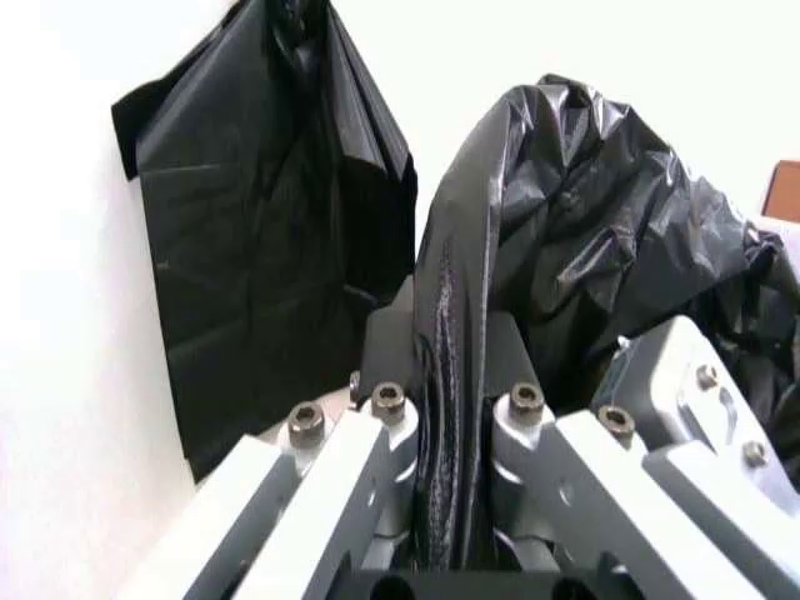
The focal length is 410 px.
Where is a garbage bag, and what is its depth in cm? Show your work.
Position in the image: (268, 155)
Edge pixels: (152, 254), (414, 198)
Span in pixels = √((414 - 152)² + (254 - 198)²) = 268 px
Physical span ≈ 24.7 cm
Depth = focal length · physical span / span in pixels = 410 · 24.7 / 268 = 37.8 cm
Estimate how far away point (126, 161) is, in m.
0.349
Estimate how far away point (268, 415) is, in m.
0.472
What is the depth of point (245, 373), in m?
0.441
